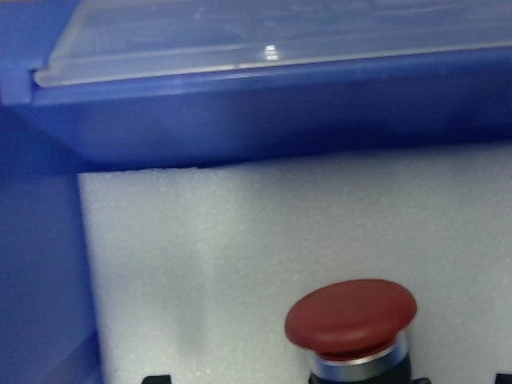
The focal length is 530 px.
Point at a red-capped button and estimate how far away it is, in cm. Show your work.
Position in the image: (345, 319)
Opposite edges: (285, 328), (415, 311)
Span in pixels = √((415 − 285)² + (328 − 311)²) = 131 px
Actual span ≈ 3.7 cm
Depth = focal length × actual span ÷ span in pixels = 530 × 3.7 ÷ 131 = 15.0 cm
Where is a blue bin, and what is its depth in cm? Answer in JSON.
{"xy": [63, 86], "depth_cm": 13.0}
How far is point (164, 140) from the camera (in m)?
0.154
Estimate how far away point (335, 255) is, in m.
0.170
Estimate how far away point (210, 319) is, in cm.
17.2
